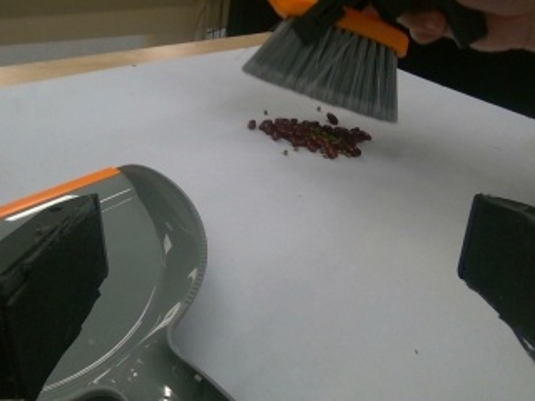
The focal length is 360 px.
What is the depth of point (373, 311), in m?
0.211
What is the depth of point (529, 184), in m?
0.356
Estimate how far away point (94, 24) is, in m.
1.431
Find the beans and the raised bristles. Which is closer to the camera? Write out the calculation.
Beans: at (313, 134), depth ≈ 36.6 cm
Raised bristles: at (333, 67), depth ≈ 30.8 cm
Comparison: 30.8 < 36.6
Answer: raised bristles
